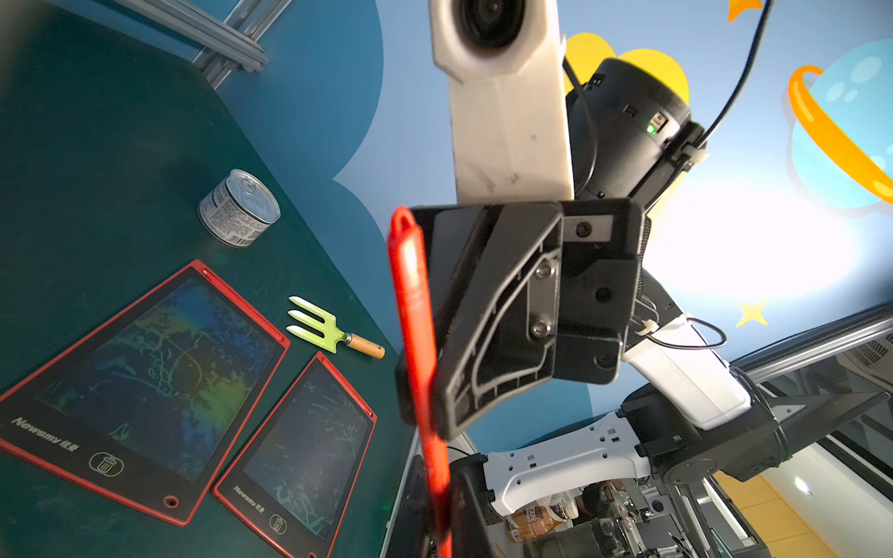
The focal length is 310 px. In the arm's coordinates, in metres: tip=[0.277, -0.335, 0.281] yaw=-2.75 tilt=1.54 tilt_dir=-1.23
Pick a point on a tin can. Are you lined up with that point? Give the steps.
Tin can: at (238, 207)
Where the gripper would land if it went straight down: below the image
Offset right in the image ≈ -0.136 m
Offset up in the image ≈ 0.330 m
Image right, in the arm's axes = (cos(yaw), sin(yaw)) = (cos(-2.75), sin(-2.75)) = (-0.924, -0.382)
Image up, in the arm's axes = (-sin(yaw), cos(yaw)) = (0.382, -0.924)
Move = offset right * image right + offset up * image up = -0.136 * (-0.924, -0.382) + 0.330 * (0.382, -0.924) = (0.252, -0.253) m
New position = tip + move = (0.277, -0.335) + (0.252, -0.253) = (0.529, -0.588) m
Distance to move = sqrt(0.252^2 + (-0.253)^2) = 0.357 m
Lined up (within 0.02 m)? 0.357 >= 0.02, so no
